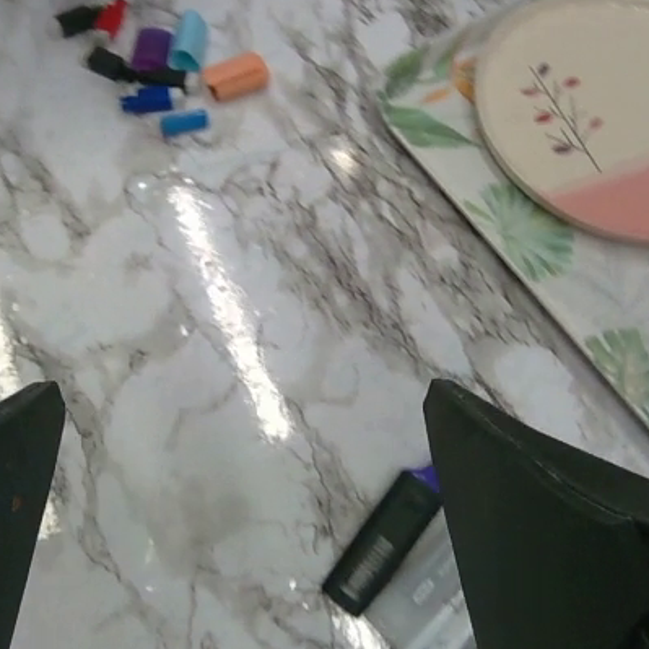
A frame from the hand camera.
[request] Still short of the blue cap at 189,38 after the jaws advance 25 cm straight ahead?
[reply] Yep
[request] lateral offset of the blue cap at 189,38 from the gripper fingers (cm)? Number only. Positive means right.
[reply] -4.4
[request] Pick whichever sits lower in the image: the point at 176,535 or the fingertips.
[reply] The point at 176,535
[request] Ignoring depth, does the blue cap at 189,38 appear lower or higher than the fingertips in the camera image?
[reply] Higher
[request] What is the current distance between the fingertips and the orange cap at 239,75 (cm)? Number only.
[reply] 32.2
